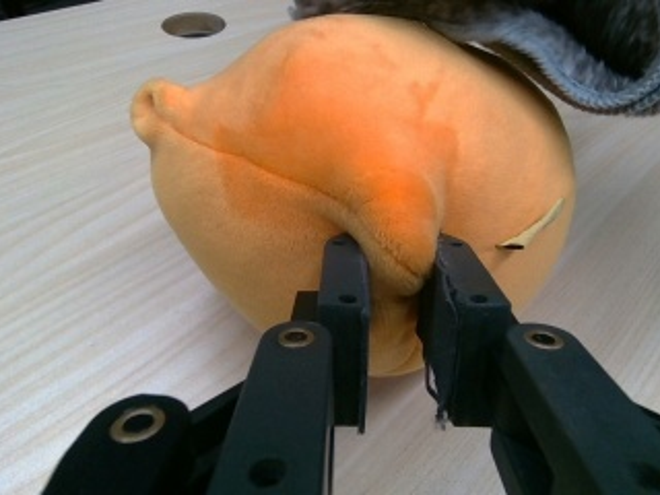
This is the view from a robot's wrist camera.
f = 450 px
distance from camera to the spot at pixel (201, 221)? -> About 113mm.
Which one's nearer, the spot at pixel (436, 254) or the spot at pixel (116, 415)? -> The spot at pixel (116, 415).
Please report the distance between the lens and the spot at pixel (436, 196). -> About 97mm.
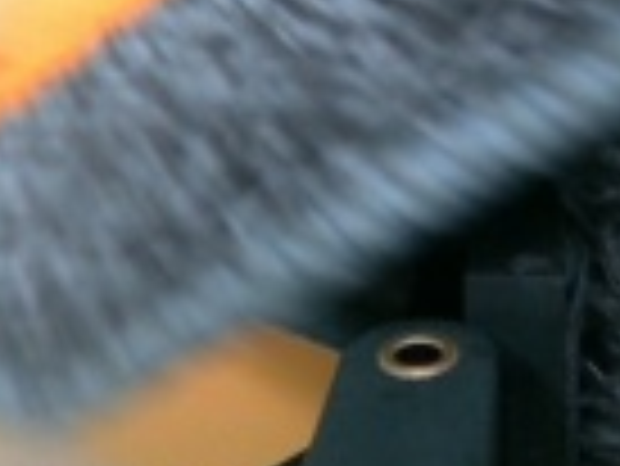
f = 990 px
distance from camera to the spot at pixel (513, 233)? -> About 78mm.
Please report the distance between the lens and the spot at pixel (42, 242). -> About 84mm.
